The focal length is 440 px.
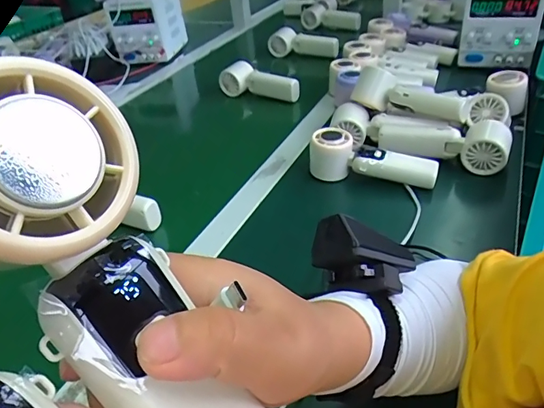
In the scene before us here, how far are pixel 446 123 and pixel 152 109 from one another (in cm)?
80.4

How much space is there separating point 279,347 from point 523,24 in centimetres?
77.6

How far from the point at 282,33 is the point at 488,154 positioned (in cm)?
69.9

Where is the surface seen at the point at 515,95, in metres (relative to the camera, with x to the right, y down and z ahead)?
(0.377, -0.169, 0.690)

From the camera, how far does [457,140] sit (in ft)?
1.91

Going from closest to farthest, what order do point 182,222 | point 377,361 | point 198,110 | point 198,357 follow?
point 198,357 → point 377,361 → point 182,222 → point 198,110

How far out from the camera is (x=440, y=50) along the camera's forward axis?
906 mm

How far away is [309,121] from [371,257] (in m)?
0.59

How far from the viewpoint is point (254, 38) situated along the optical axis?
146.9cm

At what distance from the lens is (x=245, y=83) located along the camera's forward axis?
0.89 metres

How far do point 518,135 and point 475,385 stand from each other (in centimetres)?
51.9

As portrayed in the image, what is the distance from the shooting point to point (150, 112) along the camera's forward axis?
3.834 feet

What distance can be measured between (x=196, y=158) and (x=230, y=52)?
522 millimetres

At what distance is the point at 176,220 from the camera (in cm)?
109.7

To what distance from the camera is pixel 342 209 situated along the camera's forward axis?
1.977 feet

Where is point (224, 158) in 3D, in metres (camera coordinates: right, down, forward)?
(-0.106, -0.101, 0.993)

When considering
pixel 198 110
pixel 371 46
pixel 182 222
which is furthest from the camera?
pixel 198 110

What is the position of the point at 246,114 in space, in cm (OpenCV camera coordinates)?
(-5.3, -18.6, 92.1)

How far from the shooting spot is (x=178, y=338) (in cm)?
13.5

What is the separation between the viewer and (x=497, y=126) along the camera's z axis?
56.9 centimetres

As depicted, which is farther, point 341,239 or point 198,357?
point 341,239

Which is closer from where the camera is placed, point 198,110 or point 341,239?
point 341,239

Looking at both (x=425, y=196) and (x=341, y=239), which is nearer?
(x=341, y=239)
